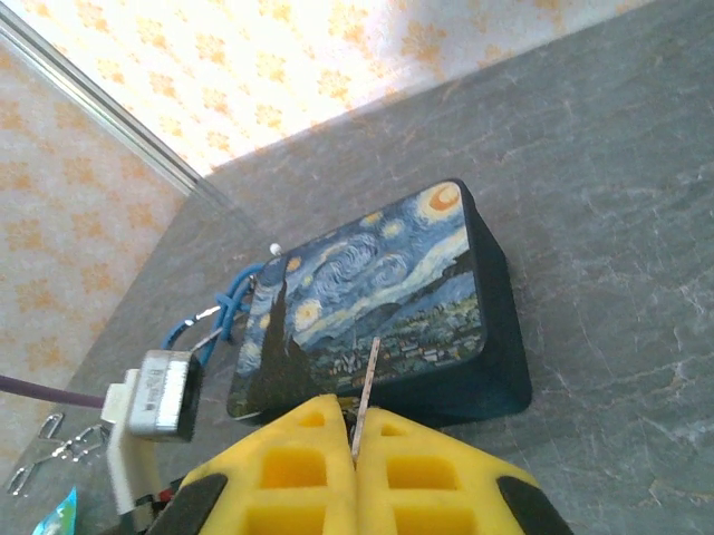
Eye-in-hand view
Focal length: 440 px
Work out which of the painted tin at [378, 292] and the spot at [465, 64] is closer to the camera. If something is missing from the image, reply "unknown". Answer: painted tin at [378, 292]
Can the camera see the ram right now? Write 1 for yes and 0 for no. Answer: 0
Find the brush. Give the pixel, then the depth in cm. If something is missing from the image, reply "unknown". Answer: unknown
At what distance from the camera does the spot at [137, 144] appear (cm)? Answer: 81.3
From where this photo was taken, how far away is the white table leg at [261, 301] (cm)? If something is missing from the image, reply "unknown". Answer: unknown
